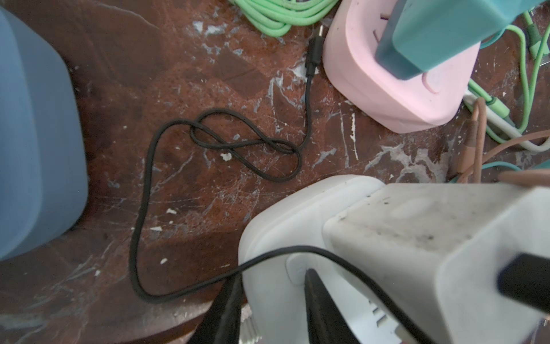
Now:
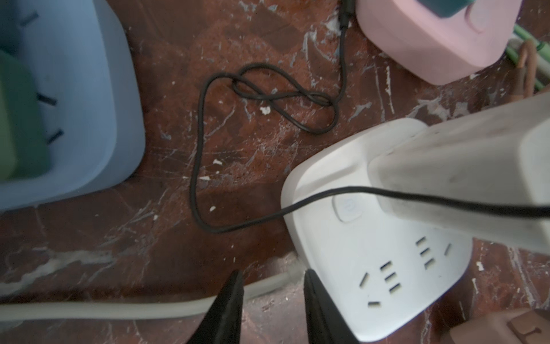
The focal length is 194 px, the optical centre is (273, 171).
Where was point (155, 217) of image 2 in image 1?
[97, 272]
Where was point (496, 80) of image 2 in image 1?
[454, 128]
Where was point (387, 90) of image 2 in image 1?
[351, 137]
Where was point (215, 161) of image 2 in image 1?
[168, 210]
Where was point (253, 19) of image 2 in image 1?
[216, 63]
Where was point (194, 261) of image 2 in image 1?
[140, 318]
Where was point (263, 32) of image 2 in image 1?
[227, 76]
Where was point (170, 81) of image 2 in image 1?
[121, 125]
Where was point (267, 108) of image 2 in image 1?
[228, 155]
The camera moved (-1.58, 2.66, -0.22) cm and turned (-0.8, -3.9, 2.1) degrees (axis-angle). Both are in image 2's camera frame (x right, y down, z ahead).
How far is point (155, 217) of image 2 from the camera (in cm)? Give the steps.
Match in image 1: (97, 272)
Lens distortion: small, but non-square pixels can throw off triangulation
Depth by eye ≈ 10.8 cm
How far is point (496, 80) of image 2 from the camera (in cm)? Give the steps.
Match in image 1: (454, 128)
Lens distortion: small, but non-square pixels can throw off triangulation
Depth by eye ≈ 15.9 cm
